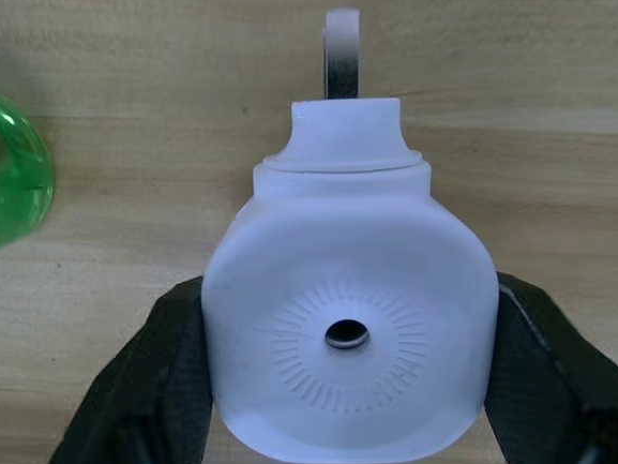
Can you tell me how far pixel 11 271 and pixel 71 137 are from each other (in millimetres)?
48

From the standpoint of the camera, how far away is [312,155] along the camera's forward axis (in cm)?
7.6

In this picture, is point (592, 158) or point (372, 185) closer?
point (372, 185)

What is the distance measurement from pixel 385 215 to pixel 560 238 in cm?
7.1

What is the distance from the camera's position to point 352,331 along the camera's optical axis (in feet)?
0.27

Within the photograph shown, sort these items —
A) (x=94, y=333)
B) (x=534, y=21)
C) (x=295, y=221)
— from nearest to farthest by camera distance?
(x=295, y=221) → (x=534, y=21) → (x=94, y=333)

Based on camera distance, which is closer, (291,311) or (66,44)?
(291,311)

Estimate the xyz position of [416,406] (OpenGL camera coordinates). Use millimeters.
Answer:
(21, -35, -82)

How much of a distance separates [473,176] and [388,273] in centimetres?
5.2

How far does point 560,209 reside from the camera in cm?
11.3

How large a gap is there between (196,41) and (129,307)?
3.10 inches

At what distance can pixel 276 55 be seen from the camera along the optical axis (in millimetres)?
104

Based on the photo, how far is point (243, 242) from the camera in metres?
0.07

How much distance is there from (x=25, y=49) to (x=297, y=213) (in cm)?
9.2

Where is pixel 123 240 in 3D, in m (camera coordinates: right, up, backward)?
(-0.054, -0.003, -0.121)

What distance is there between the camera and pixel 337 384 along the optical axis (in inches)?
3.20

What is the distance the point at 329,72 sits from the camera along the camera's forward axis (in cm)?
8.1

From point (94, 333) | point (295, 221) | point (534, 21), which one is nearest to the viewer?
point (295, 221)

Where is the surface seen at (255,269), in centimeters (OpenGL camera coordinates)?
(-1.0, -0.7, -7.4)

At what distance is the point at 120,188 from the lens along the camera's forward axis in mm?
116

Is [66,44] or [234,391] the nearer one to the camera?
[234,391]

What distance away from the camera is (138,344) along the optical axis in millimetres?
69

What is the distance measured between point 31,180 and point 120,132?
2.6cm
